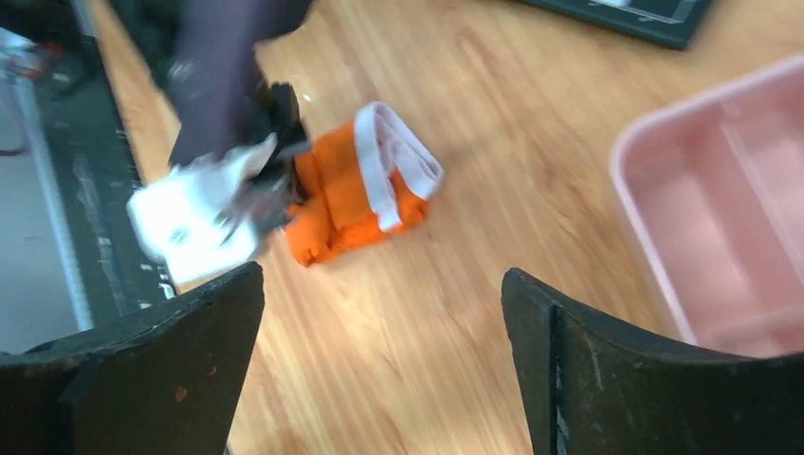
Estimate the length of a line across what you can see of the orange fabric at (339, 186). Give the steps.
Actual size ~ 10.0 cm
Opposite edges: (317, 140), (367, 244)
Size in pixels = sqrt((367 - 317)**2 + (244 - 140)**2) = 115 px
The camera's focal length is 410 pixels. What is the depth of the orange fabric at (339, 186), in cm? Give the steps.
Distance = focal length * actual size / size in pixels = 410 * 10.0 / 115 = 35.7 cm
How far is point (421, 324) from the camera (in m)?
0.33
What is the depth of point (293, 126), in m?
0.23
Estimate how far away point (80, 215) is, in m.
0.46
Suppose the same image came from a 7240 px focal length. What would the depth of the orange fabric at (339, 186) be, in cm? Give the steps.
Distance = focal length * actual size / size in pixels = 7240 * 10.0 / 115 = 629.6 cm
